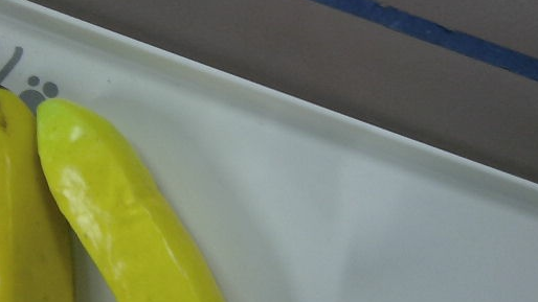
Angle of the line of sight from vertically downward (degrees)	1
